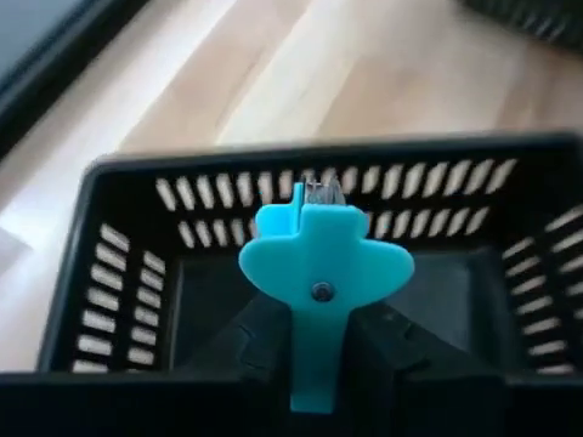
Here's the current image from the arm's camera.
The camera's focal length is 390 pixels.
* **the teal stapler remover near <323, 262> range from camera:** 3.3 inches.
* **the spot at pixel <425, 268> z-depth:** 5.4 inches.
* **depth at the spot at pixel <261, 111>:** 6.8 inches.
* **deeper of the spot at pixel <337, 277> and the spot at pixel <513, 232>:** The spot at pixel <513, 232>.
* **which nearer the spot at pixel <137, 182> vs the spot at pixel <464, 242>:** The spot at pixel <137, 182>.
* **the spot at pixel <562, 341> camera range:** 4.7 inches.
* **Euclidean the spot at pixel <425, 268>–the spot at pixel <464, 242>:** 0.7 inches.
